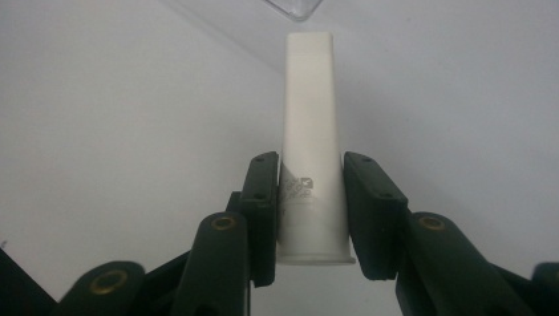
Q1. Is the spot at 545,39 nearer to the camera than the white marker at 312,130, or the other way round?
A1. Should be the white marker at 312,130.

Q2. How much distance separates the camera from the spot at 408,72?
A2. It's about 19.8 centimetres away.

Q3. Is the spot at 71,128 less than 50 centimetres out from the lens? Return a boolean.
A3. true

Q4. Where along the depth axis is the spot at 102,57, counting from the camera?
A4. It's roughly 21.6 centimetres from the lens.

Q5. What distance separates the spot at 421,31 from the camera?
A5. 20.2 centimetres from the camera.

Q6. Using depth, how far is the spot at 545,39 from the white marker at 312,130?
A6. 20.7 centimetres or so.

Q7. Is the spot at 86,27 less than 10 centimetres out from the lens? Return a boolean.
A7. false

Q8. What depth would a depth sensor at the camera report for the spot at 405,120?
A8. The spot at 405,120 sits about 19.3 centimetres away.

